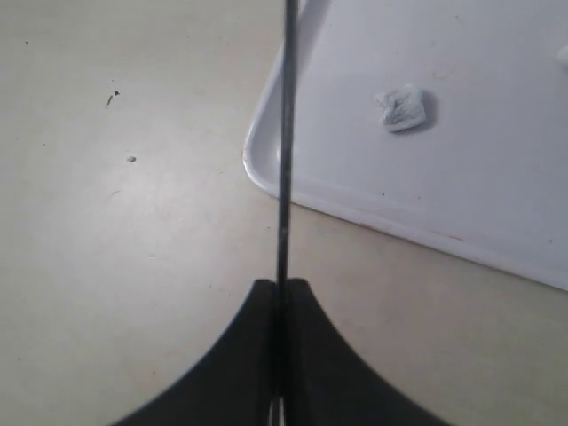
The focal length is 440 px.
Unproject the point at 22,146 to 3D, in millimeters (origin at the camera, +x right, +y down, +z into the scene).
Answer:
(-219, -40, 372)

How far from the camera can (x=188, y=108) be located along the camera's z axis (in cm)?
31.5

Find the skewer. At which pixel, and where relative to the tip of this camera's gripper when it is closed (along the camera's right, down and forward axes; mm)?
(286,132), offset (3, -71, 156)

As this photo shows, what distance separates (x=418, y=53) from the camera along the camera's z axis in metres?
0.259

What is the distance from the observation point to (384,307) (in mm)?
227

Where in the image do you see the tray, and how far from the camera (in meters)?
[497,185], 0.222 meters

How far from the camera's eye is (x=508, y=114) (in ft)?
0.755

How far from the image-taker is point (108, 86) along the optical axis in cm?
35.2

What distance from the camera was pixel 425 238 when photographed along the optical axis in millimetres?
223

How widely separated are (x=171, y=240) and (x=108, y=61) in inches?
6.75

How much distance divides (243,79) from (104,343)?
0.198 meters

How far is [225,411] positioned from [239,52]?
28.3cm

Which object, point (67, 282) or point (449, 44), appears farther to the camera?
point (67, 282)

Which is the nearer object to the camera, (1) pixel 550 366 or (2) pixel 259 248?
(1) pixel 550 366

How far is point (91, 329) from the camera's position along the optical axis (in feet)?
0.960

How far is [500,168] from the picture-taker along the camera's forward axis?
224 millimetres

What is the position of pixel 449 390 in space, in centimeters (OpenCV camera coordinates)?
(7.7, 9.1, 20.5)

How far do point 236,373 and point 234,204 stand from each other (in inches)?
8.17

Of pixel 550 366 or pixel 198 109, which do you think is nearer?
pixel 550 366
